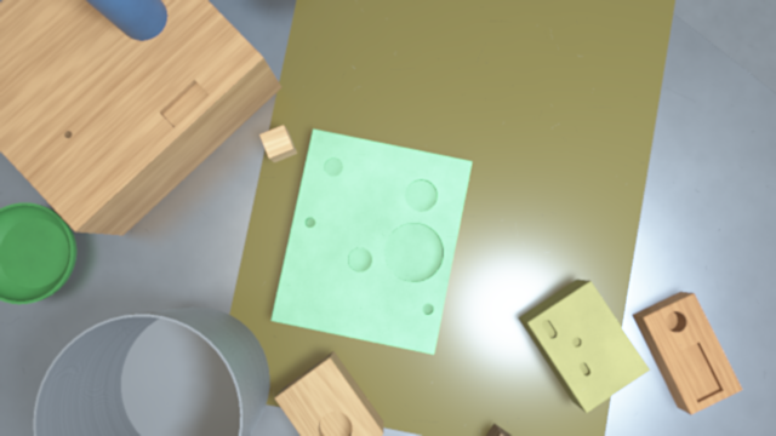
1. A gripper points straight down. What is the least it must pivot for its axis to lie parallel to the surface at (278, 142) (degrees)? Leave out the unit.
90
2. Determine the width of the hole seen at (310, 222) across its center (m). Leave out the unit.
0.009
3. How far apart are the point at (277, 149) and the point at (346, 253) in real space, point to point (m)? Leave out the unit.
0.099
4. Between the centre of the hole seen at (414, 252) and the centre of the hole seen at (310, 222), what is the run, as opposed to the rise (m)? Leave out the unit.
0.086
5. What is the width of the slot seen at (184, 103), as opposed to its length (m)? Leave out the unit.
0.015
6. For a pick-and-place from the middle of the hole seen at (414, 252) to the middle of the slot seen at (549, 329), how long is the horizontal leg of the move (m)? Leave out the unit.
0.116
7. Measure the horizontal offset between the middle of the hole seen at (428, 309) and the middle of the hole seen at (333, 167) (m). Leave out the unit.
0.135
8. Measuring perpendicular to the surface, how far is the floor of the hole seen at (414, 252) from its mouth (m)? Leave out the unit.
0.008
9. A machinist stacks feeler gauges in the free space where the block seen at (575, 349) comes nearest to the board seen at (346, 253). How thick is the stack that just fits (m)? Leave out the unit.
0.062
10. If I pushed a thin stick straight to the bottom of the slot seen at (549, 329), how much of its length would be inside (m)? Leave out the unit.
0.006
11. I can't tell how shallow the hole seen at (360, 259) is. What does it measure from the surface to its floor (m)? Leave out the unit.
0.007
